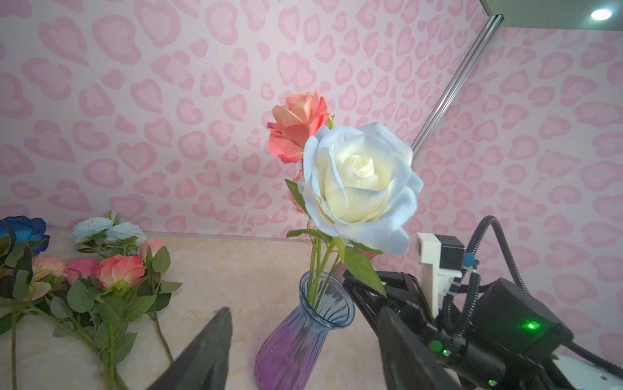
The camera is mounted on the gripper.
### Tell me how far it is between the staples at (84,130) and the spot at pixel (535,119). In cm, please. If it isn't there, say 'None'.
None

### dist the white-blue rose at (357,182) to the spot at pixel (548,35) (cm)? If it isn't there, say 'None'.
Best guess: 97.2 centimeters.

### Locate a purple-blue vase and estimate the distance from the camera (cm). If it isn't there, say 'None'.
(297,348), 34.3 centimeters

